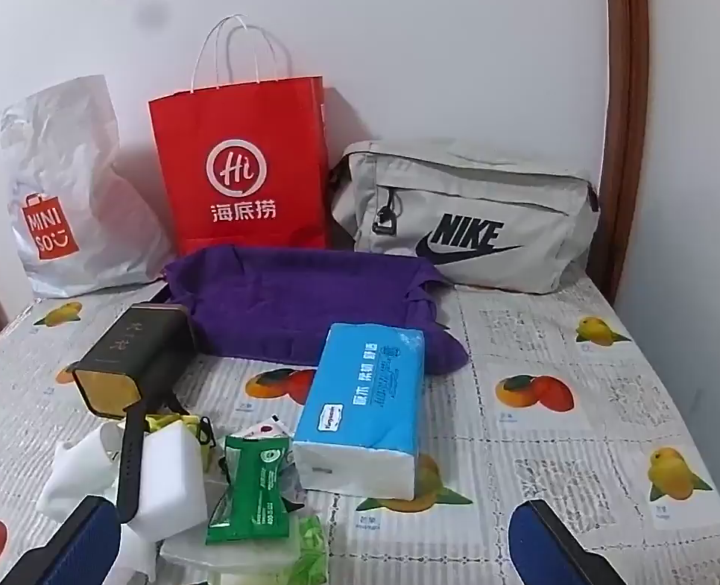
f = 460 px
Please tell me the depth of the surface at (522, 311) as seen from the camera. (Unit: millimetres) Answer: Seen from the camera, the surface at (522, 311) lies at a depth of 571mm.
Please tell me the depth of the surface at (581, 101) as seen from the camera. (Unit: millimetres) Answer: Seen from the camera, the surface at (581, 101) lies at a depth of 680mm.
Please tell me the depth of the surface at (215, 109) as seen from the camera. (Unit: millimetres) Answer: Seen from the camera, the surface at (215, 109) lies at a depth of 571mm.
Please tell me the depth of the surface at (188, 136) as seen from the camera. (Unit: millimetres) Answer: Seen from the camera, the surface at (188, 136) lies at a depth of 588mm.
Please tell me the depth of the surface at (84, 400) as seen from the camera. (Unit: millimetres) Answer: Seen from the camera, the surface at (84, 400) lies at a depth of 391mm.
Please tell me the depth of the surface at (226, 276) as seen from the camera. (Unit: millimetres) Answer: Seen from the camera, the surface at (226, 276) lies at a depth of 643mm.
